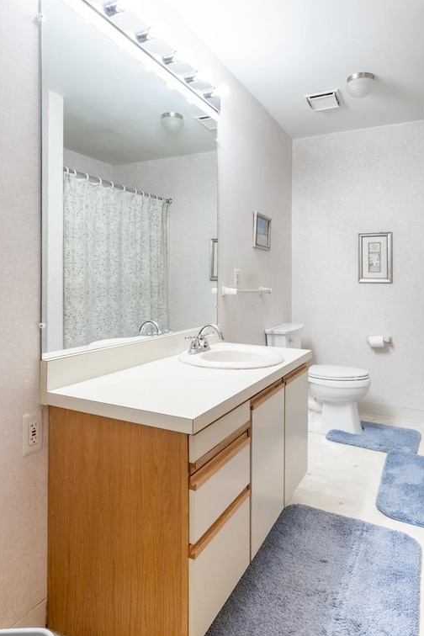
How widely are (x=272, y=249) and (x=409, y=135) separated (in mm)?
1370

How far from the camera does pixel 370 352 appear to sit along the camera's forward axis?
3352 mm

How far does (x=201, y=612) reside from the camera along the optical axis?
3.71 feet

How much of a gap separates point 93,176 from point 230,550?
1.34 meters

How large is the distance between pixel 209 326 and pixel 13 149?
1198 mm

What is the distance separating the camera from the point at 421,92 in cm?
259

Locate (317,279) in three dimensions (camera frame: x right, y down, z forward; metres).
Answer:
(0.90, -0.33, 3.52)

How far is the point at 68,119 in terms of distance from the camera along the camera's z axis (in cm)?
139

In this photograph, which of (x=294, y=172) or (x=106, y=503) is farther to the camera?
(x=294, y=172)

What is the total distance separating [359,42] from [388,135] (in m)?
1.23

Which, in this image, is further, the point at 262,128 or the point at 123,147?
the point at 262,128

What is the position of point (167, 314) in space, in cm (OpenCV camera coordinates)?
(-20, -2, 192)

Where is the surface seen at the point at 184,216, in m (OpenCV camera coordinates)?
(-0.13, -0.49, 2.01)

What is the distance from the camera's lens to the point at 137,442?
1.15 metres

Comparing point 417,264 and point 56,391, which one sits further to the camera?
point 417,264

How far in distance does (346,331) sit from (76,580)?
107 inches

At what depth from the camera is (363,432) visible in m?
2.96

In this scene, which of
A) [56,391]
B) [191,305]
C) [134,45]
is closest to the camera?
[56,391]

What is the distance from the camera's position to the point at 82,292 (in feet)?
4.78

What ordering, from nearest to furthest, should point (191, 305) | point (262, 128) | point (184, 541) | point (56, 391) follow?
point (184, 541) → point (56, 391) → point (191, 305) → point (262, 128)

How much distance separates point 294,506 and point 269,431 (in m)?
0.69

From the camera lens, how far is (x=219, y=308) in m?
2.34

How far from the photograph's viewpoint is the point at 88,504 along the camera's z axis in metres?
1.25
